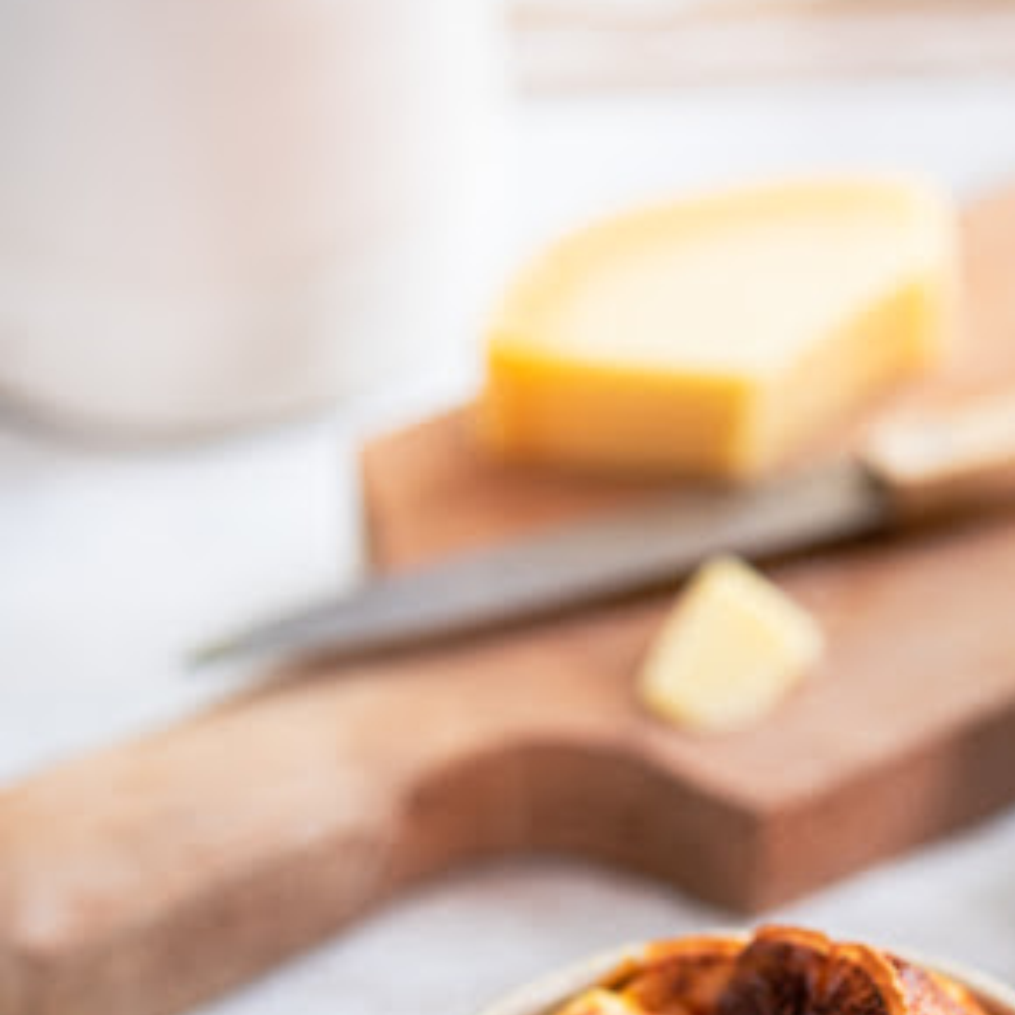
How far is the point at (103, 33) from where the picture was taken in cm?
77.0 centimeters
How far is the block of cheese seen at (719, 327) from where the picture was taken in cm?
82.7 centimeters
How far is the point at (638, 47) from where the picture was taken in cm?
102.9 centimeters
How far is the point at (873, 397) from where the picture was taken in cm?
84.6 centimeters
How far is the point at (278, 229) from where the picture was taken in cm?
81.9 centimeters
